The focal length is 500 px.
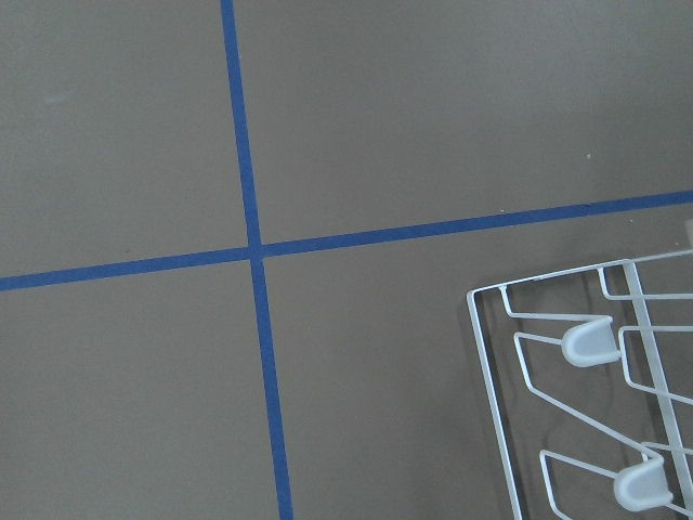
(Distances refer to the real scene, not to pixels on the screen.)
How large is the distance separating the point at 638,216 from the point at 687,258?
0.170 ft

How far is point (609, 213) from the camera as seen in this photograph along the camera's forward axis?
16.08 inches

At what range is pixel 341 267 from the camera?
39.6 centimetres

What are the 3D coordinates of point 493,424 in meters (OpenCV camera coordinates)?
(0.112, 0.124, 0.385)

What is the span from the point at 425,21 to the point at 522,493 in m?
0.386

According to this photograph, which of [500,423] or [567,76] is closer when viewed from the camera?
[500,423]

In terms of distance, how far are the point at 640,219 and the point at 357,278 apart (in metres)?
0.236

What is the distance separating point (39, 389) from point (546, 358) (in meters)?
0.388

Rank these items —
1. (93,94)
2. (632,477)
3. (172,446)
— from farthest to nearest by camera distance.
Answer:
(93,94) > (172,446) > (632,477)

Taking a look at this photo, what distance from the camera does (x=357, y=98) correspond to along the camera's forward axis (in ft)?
1.355

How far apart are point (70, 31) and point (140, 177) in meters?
0.138

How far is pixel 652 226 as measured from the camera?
409mm

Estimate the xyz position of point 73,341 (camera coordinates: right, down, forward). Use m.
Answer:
(-0.209, 0.061, 0.383)

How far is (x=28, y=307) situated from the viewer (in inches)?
15.16

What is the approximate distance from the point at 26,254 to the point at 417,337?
311mm

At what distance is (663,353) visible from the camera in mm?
397

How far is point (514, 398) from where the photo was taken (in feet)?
1.272

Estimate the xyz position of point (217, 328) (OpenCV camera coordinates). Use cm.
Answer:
(-10.0, 5.1, 38.8)

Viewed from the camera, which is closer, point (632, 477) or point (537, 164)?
point (632, 477)

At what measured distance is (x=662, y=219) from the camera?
410 mm

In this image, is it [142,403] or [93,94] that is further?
[93,94]

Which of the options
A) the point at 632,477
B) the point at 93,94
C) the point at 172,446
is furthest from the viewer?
the point at 93,94

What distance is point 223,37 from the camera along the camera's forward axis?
41.5 centimetres
